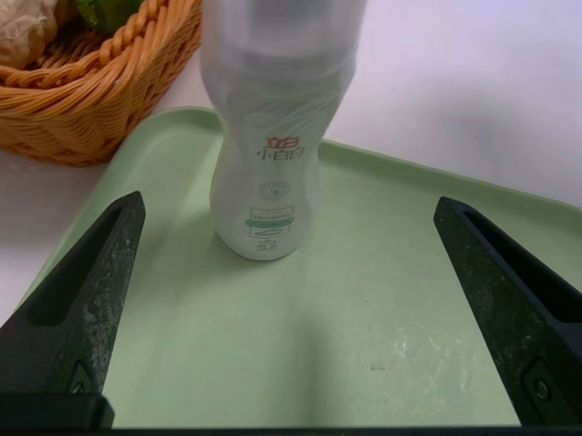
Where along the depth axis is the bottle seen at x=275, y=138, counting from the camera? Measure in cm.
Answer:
11.3
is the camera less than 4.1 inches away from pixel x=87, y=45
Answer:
No.
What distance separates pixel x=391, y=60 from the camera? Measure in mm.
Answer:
283
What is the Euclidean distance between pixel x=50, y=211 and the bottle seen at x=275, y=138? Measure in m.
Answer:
0.148
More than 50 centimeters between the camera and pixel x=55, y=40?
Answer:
No.
